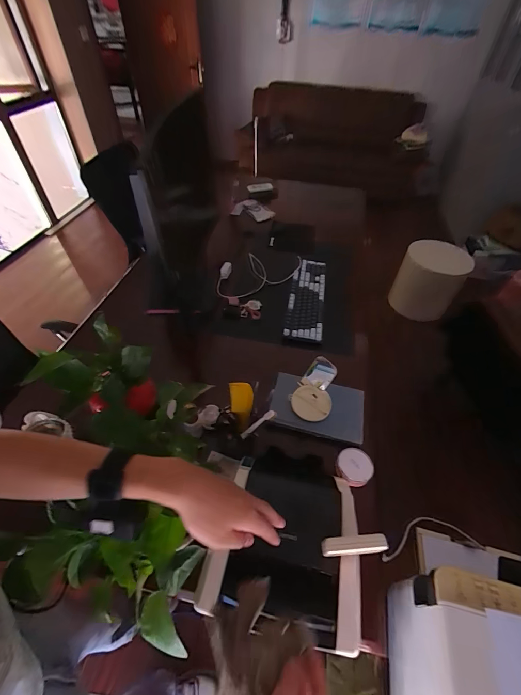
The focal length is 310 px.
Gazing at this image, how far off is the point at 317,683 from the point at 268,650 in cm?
5.7

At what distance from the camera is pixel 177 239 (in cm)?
149.1

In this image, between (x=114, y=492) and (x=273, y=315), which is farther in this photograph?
(x=273, y=315)

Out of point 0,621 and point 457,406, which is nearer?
point 0,621

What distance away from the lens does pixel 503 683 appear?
40.8 cm

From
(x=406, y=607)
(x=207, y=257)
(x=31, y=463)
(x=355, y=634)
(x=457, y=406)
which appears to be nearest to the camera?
(x=31, y=463)

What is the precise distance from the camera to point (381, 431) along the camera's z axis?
1477 mm

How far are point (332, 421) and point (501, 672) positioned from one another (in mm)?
447

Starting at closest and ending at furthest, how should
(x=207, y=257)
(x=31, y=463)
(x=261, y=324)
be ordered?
1. (x=31, y=463)
2. (x=261, y=324)
3. (x=207, y=257)

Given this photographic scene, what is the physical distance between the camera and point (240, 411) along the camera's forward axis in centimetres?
65.7

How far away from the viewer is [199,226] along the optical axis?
1.504 metres

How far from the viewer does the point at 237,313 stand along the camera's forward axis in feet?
3.383

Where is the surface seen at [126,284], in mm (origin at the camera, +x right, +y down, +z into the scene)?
(-493, -236, 1138)

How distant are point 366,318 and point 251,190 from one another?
0.938 metres

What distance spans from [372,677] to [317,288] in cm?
96.9

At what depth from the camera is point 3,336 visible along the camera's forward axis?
108.9 cm

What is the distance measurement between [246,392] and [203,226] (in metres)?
1.135

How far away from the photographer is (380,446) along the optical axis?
59.06 inches

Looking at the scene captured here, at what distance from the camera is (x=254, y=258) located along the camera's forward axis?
1.221 metres

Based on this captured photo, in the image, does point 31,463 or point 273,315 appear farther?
point 273,315

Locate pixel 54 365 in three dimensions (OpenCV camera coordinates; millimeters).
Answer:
(-377, 32, 567)

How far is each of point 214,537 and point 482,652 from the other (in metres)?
0.441

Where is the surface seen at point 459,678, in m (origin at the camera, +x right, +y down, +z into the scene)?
(0.282, 0.466, 0.431)
